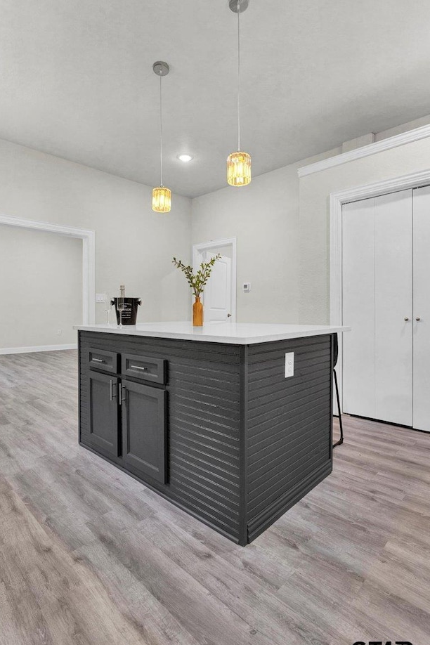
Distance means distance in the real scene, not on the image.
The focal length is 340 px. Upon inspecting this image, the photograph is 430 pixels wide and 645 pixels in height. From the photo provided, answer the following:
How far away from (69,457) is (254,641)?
5.88ft

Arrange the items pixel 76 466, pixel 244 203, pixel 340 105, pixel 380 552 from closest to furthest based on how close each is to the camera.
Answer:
pixel 380 552 < pixel 76 466 < pixel 340 105 < pixel 244 203

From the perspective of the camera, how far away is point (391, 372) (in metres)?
3.22

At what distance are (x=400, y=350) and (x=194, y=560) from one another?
2.60 m

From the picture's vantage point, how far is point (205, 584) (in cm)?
130

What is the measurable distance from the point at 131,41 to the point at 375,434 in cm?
370

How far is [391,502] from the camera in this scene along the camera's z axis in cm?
187

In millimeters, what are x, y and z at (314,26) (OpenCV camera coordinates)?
(703, -2093, 2413)

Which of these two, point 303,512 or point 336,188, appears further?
point 336,188

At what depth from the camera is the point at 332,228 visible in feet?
11.6

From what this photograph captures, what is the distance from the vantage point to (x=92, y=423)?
2.49 m

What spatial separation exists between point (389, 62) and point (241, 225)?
283 cm

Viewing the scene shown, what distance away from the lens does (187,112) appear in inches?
138

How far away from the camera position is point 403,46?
2.58 meters

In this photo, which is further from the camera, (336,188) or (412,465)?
(336,188)

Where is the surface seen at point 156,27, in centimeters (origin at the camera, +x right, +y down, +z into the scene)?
(-42, -211, 245)

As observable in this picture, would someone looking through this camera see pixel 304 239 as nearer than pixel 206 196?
Yes

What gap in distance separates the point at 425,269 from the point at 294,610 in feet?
9.17

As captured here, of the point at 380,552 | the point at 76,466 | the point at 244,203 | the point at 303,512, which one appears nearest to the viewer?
the point at 380,552

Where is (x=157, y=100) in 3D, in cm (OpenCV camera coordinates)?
(-55, -214, 329)

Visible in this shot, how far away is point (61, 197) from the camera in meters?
4.66

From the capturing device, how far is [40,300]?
8195 millimetres

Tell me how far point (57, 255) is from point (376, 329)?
7.73 meters
